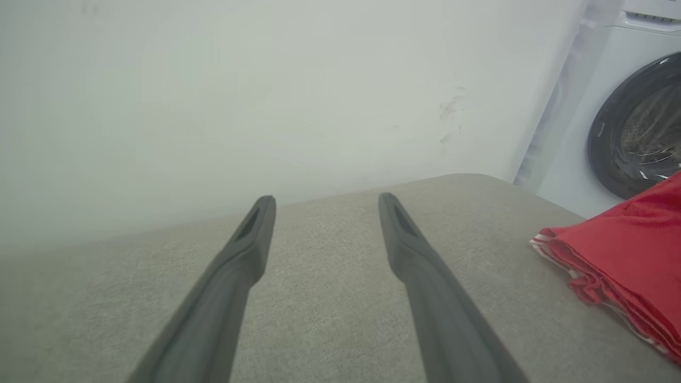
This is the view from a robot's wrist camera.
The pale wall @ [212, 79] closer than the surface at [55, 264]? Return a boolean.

false

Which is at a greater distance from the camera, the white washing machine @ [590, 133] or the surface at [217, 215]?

My answer is the white washing machine @ [590, 133].

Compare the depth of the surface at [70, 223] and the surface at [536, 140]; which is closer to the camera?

the surface at [70, 223]

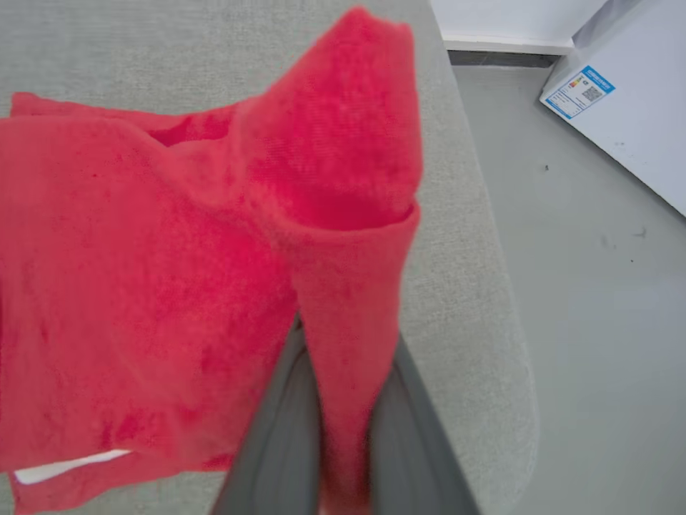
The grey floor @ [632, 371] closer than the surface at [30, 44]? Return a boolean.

false

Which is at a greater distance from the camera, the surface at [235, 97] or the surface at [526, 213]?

My answer is the surface at [526, 213].

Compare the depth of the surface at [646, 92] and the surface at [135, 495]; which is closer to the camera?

the surface at [135, 495]

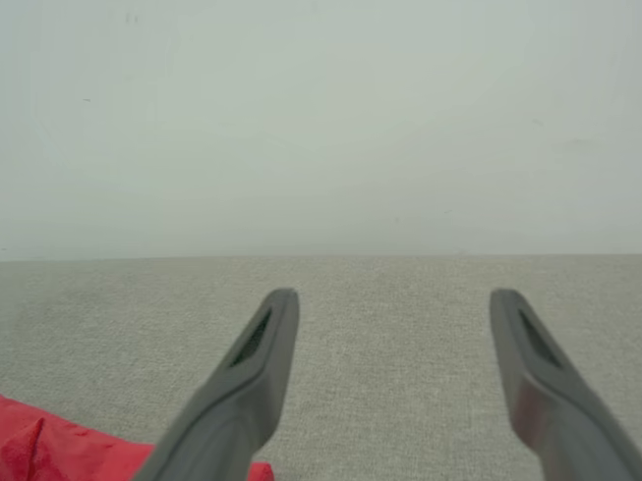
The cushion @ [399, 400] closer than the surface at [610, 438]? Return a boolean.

false

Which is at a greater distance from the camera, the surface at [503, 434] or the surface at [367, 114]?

My answer is the surface at [367, 114].

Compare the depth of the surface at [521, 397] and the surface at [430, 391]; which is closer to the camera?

the surface at [521, 397]

